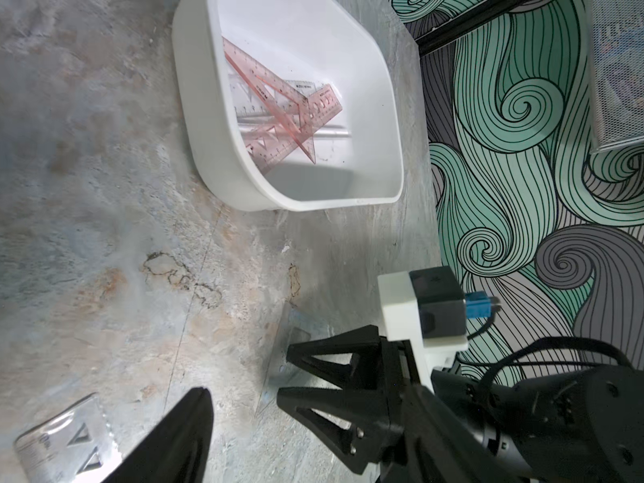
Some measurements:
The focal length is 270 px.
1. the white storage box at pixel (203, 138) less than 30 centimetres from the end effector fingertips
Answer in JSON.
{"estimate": true}
